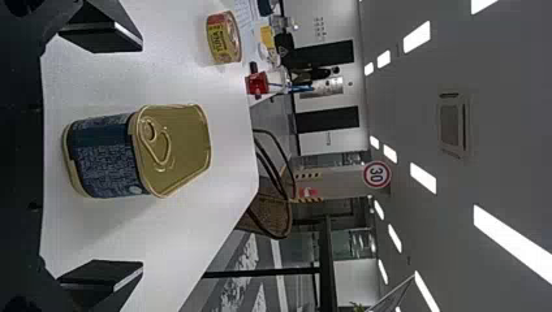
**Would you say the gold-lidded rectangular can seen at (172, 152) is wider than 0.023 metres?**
yes

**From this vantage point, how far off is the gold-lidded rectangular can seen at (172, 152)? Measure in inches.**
~7.6 inches

